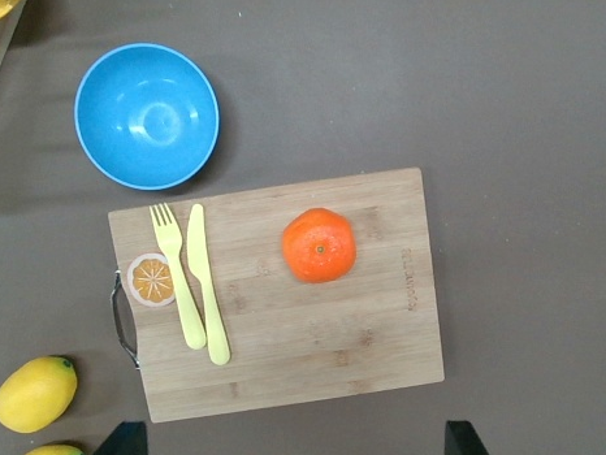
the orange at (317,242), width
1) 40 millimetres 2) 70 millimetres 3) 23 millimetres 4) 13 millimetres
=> 2) 70 millimetres
